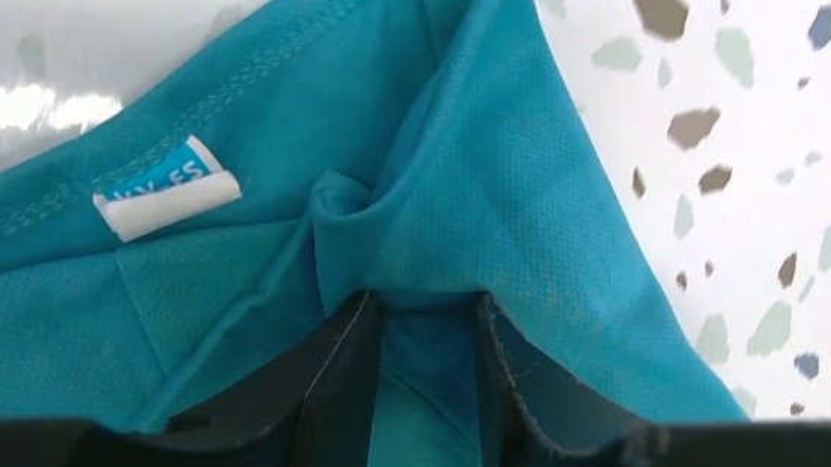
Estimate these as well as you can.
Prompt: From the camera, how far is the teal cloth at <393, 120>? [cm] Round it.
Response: 15 cm.

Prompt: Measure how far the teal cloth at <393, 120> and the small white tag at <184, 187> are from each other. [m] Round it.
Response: 0.05 m.

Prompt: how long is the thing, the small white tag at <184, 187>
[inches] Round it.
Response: 1 in.

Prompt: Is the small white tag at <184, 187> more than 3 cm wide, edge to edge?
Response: No.

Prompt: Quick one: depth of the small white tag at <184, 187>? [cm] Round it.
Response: 13 cm.

